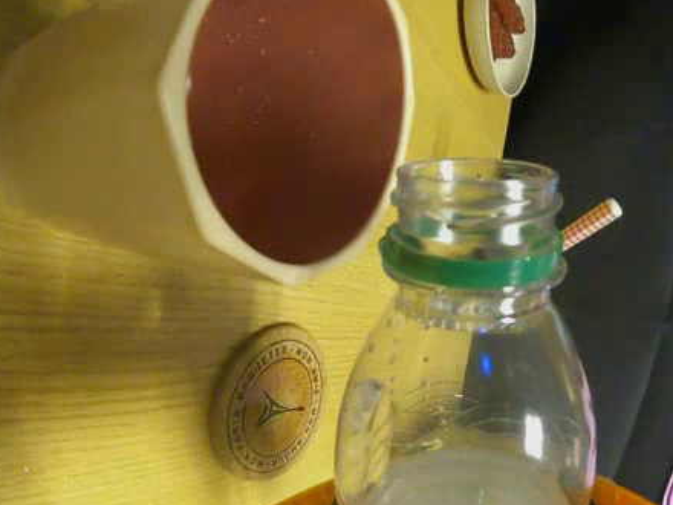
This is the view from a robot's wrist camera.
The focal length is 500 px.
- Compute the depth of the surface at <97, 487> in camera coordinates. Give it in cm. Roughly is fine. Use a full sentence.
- Along the camera's viewing axis, the surface at <97, 487> is 15 centimetres out.
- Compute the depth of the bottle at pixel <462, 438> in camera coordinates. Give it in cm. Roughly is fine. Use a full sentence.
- Along the camera's viewing axis, the bottle at pixel <462, 438> is 9 centimetres out.
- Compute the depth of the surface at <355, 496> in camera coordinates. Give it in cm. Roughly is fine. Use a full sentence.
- Along the camera's viewing axis, the surface at <355, 496> is 10 centimetres out.
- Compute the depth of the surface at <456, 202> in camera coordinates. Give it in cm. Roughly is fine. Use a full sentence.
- Along the camera's viewing axis, the surface at <456, 202> is 8 centimetres out.
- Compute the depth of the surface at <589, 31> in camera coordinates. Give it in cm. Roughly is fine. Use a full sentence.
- Along the camera's viewing axis, the surface at <589, 31> is 58 centimetres out.
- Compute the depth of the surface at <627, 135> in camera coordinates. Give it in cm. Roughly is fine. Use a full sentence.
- Along the camera's viewing axis, the surface at <627, 135> is 54 centimetres out.
